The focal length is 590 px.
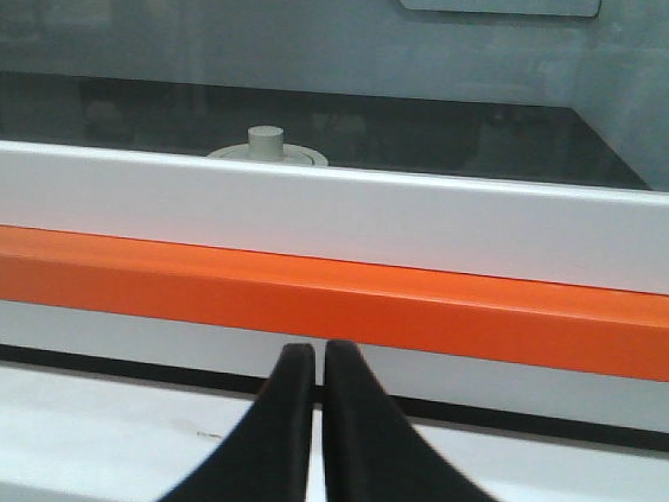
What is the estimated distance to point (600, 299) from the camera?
23.3 centimetres

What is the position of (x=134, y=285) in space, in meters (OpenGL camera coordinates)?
(-0.083, -0.014, -0.244)

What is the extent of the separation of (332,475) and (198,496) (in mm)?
36

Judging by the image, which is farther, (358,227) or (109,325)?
(109,325)

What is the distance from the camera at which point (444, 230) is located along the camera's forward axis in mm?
237

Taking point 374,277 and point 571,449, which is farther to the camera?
point 571,449

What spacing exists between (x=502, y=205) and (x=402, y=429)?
15.9 centimetres

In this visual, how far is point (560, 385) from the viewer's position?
253 mm

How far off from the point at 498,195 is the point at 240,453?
174 mm

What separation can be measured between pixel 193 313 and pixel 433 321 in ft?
0.33

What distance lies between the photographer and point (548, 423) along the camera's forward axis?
0.28m

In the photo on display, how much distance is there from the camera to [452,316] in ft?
0.75

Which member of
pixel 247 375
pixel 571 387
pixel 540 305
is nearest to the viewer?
pixel 540 305

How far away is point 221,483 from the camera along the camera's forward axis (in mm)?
70

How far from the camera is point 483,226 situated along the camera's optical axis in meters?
0.23

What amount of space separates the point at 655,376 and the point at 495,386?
0.202ft

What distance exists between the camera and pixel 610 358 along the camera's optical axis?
228 millimetres

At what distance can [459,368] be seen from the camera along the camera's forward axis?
0.26 metres

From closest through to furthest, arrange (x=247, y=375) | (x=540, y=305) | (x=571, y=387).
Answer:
(x=540, y=305) → (x=571, y=387) → (x=247, y=375)

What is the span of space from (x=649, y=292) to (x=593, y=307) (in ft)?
0.09

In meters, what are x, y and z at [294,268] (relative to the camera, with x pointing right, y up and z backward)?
(-0.016, -0.007, -0.244)

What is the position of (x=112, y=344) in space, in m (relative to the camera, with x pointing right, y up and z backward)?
(-0.106, -0.045, -0.280)
